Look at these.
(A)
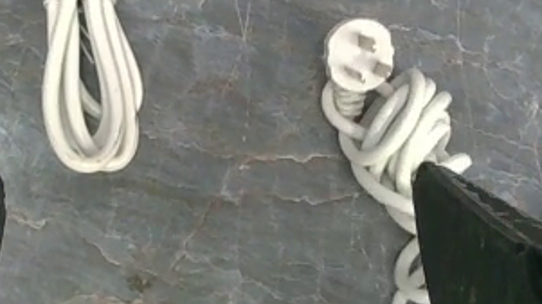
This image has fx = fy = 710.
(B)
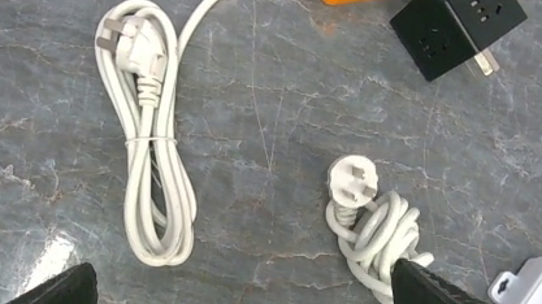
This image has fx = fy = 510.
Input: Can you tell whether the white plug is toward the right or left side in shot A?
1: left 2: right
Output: 2
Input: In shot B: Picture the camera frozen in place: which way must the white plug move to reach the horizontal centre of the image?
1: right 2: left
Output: 2
